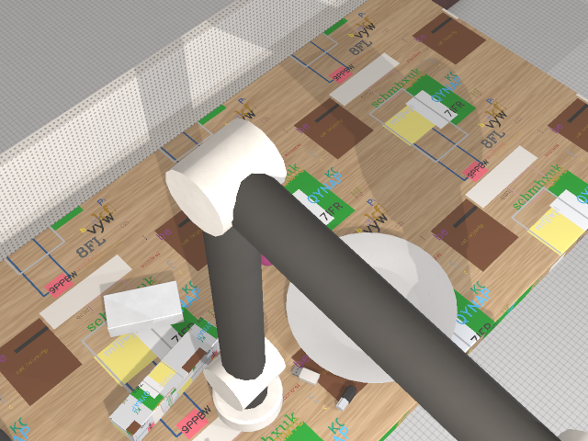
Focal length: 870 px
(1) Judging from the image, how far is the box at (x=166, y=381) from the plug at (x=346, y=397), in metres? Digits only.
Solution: 0.25
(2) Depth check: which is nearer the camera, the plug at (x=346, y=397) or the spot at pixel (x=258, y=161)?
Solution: spot at pixel (x=258, y=161)
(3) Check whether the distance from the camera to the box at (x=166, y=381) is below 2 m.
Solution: Yes
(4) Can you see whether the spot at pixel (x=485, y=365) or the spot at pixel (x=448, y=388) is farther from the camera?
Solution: spot at pixel (x=485, y=365)
